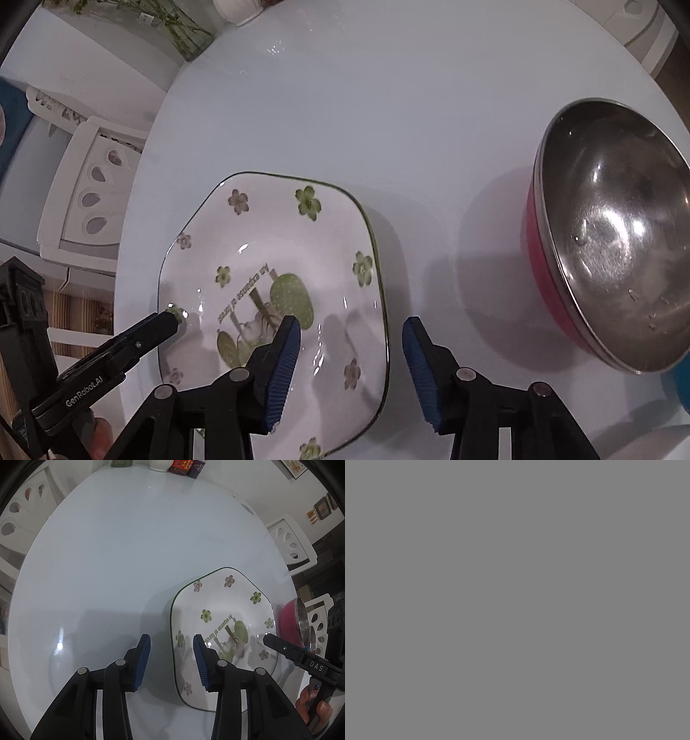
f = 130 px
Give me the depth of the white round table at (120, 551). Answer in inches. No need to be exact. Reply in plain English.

6 inches from the camera.

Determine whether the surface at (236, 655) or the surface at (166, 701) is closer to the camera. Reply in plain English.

The surface at (166, 701), it seems.

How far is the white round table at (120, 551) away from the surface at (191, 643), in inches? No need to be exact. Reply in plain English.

Roughly 6 inches.

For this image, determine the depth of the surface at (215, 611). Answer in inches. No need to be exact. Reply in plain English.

It's about 7 inches away.

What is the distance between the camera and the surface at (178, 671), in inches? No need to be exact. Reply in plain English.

The camera is 4 inches from the surface at (178, 671).

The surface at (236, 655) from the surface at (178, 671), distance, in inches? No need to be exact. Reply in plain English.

My estimate is 4 inches.

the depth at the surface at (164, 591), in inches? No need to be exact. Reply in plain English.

About 7 inches.

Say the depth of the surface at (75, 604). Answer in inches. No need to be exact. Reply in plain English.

About 5 inches.

